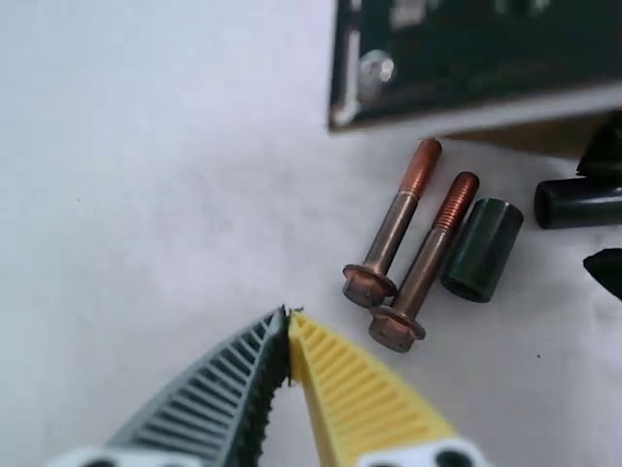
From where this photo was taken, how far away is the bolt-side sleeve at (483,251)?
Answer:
14.6cm.
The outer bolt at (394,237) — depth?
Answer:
16.1cm.
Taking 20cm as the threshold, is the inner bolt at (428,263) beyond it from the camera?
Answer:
No.
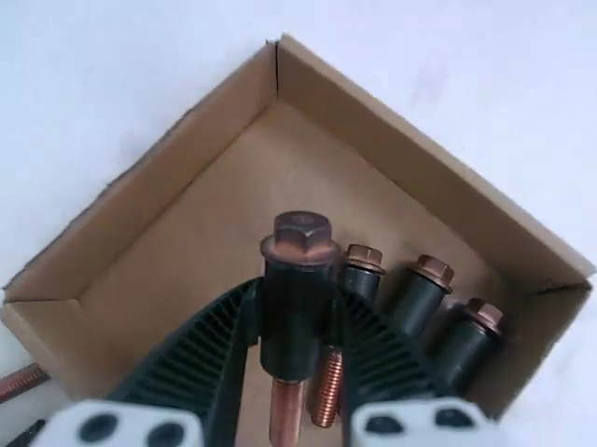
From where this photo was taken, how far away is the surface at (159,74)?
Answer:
23.1cm.
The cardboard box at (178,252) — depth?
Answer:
20.3cm.
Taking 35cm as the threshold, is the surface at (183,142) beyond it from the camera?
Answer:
No.
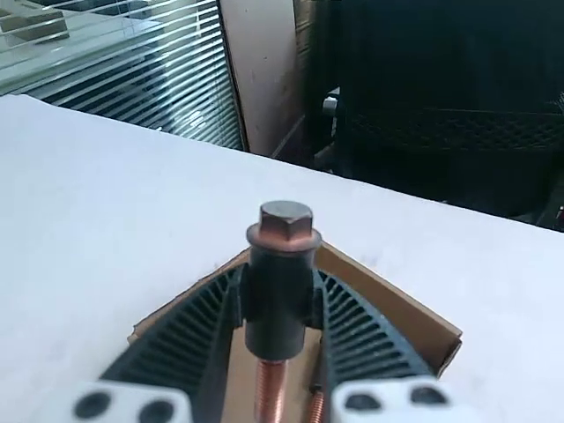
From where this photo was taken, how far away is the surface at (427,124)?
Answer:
73.0cm.
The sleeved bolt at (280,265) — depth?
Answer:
11.4cm.
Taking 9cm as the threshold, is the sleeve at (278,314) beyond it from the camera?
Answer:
Yes.
